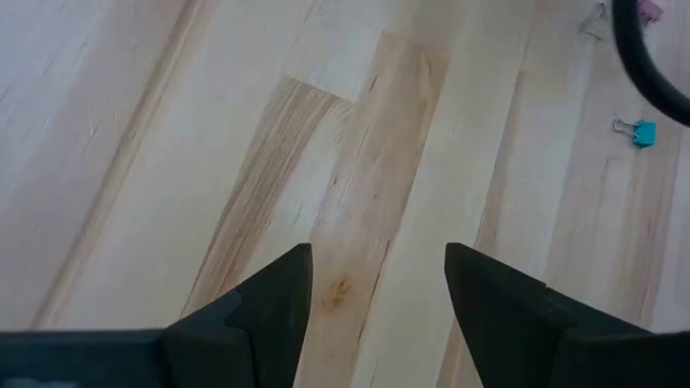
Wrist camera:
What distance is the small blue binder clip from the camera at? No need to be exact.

220 millimetres

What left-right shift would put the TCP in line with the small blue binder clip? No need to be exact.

right by 176 millimetres

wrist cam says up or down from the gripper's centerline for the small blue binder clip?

up

